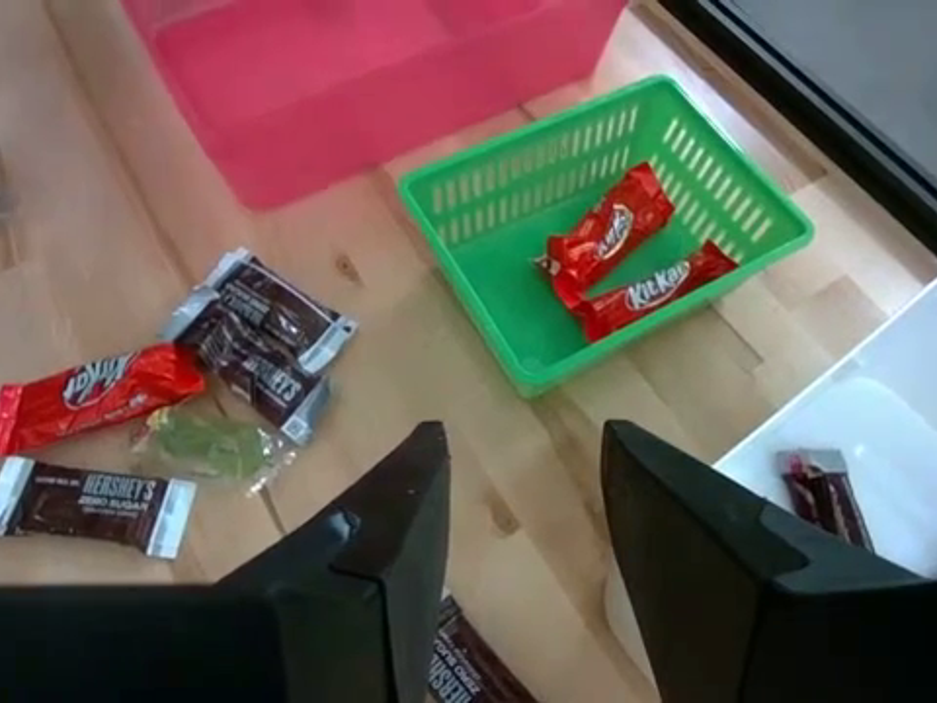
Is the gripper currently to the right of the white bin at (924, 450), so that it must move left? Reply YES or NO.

NO

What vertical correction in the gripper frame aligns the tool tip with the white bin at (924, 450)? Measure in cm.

You'd move 8.9 cm down.

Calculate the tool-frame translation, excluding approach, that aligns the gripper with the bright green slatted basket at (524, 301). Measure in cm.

Shift 1.0 cm right and 3.4 cm down.

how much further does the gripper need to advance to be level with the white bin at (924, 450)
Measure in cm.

Something like 15.7 cm.

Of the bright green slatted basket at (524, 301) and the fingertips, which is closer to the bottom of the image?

The fingertips are nearer the bottom of the image than the bright green slatted basket at (524, 301).

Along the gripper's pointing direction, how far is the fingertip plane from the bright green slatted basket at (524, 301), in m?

Around 0.208 m forward.

